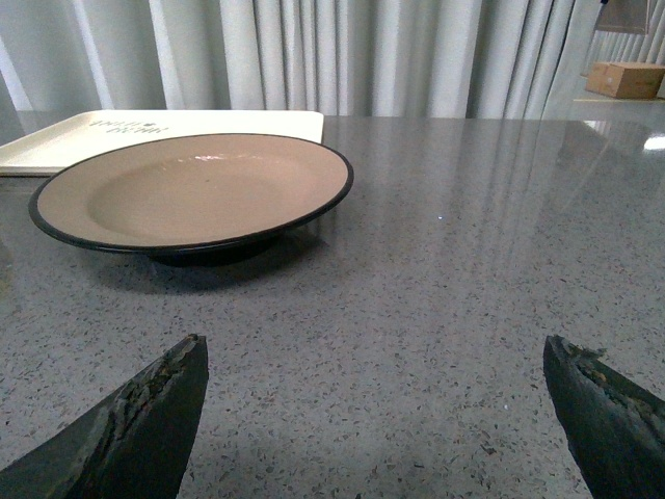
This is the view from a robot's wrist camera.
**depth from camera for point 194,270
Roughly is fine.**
29 cm

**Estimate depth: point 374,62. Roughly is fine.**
67 cm

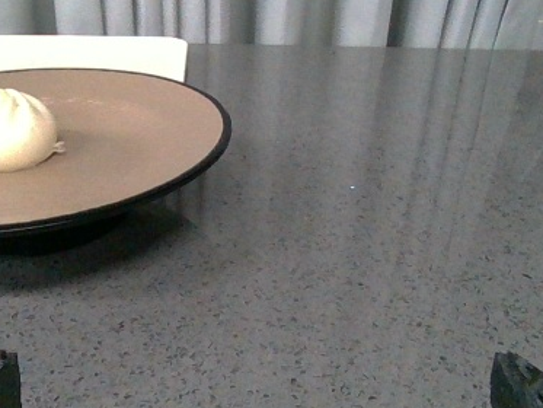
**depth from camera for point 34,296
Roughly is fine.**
25 cm

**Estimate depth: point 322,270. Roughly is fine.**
28 cm

